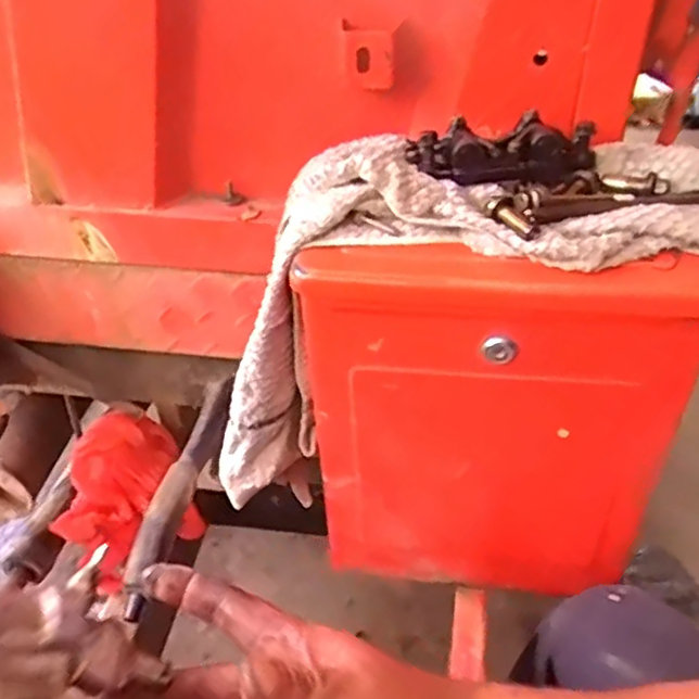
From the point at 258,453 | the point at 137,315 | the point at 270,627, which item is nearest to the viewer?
the point at 270,627

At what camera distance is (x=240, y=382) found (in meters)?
0.532

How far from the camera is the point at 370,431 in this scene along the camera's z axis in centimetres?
54.2

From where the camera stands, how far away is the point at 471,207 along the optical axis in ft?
1.527

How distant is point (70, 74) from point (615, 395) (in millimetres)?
503

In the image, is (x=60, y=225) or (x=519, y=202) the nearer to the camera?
(x=519, y=202)

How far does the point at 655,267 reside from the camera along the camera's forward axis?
44.3cm

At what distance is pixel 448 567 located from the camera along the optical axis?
2.093ft

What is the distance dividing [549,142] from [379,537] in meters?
0.348

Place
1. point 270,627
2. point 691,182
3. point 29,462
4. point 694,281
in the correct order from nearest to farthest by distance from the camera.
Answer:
point 270,627
point 694,281
point 691,182
point 29,462

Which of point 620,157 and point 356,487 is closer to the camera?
point 620,157

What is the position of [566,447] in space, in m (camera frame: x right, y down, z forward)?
(0.160, 0.073, 0.530)

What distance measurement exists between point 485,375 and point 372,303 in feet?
0.312

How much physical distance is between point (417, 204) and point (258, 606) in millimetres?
268

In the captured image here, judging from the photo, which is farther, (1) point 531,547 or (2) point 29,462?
(2) point 29,462

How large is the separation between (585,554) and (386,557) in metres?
0.172

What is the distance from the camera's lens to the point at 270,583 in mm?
1237

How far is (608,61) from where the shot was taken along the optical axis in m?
0.462

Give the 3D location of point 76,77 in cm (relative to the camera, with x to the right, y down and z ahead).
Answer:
(-22.8, -22.7, 59.8)

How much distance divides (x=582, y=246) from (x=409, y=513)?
268mm

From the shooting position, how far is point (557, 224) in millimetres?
453

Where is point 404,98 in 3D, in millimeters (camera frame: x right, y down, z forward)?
(45, -208, 592)

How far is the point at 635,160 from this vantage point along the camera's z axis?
1.658ft
